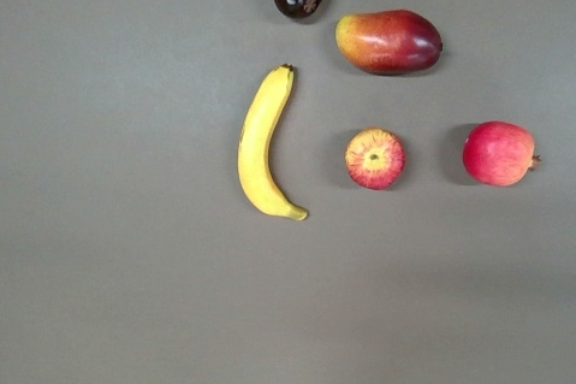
Question: Would a robot that believes the mango is further left than the pinkish-red fruit at (498,153) in this view be mistaken?
Options: no | yes
Answer: no

Question: Would light from a torch held at the banana have to travel right or left across the picture to reach the mango?
Options: right | left
Answer: right

Question: A list of the two items meant to run from right to left was accidentally written left to right. Which item heads that mistaken list, the apple or the banana?
Options: the banana | the apple
Answer: the banana

Question: If the photo were flipped upside down, which of the mango or the banana would end up nearer the top edge?
Options: the mango | the banana
Answer: the banana

Question: If you stood opposite the camera facing the lens, which side is the apple on, right or left?
Options: right | left
Answer: left

